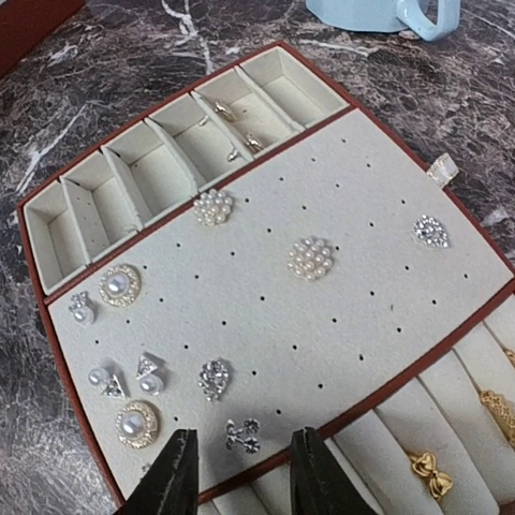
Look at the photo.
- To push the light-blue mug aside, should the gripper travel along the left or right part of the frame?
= right
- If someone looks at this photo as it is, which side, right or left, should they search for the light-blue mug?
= right
